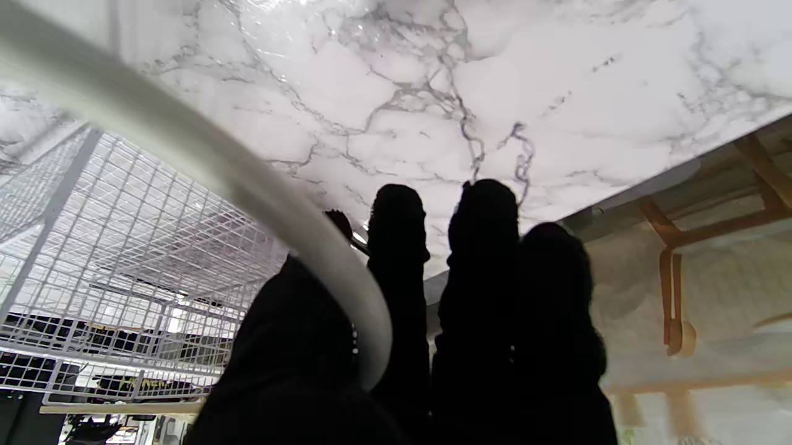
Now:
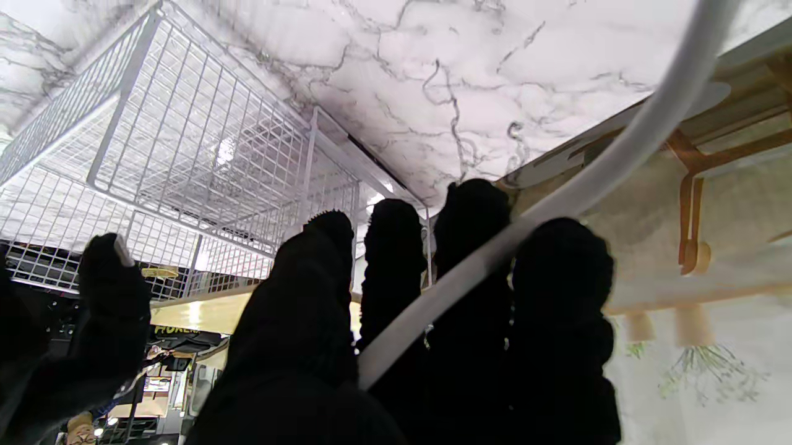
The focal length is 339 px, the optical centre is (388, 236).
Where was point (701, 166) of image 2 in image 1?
[678, 242]
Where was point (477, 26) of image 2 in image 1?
[449, 131]
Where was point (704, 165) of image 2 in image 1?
[681, 241]
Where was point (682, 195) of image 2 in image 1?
[662, 270]
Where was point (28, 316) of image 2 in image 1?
moved
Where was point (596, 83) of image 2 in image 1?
[571, 179]
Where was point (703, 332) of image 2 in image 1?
[695, 423]
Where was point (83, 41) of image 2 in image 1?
[28, 135]
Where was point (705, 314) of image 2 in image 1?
[694, 402]
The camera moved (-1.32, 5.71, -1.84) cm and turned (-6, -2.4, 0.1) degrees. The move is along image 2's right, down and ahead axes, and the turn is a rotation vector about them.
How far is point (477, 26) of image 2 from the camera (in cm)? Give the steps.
In image 1: (449, 131)
Lens distortion: small
With the camera's turn undone = (449, 131) rotated by (6, 2.4, -0.1) degrees = (466, 89)
Parallax in y = 89 - 26 = 63 px
Pixels from centre = 89 - 236 = -147 px
Depth = (focal length * move down - pixels from centre * move ahead) / parallax = (339 * 5.71 - (-147) * (-1.84)) / 63 = (1935.69 - 270.48) / 63 = 1665.21 / 63 = 26.4 cm
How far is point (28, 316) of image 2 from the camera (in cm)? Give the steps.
In image 1: it moved, so can't triangulate
Depth by eye ≈ 10.0 cm
